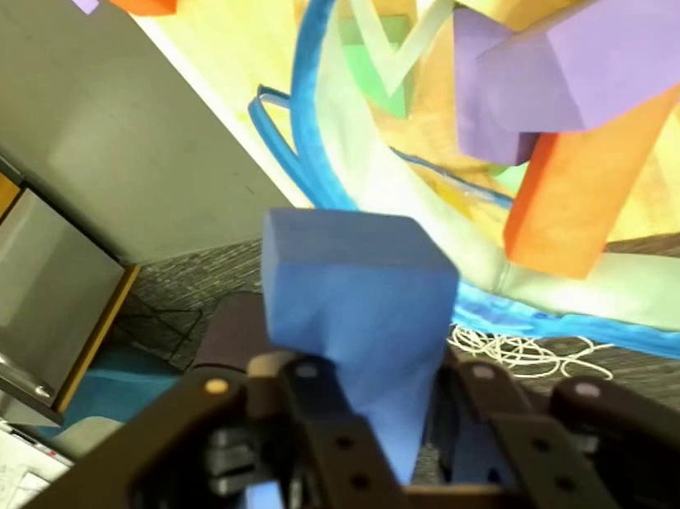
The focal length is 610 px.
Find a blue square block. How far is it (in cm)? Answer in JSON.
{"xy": [360, 287], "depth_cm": 13.0}
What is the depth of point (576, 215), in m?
0.261
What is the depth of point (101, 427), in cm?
299.2
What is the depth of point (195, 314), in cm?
279.3
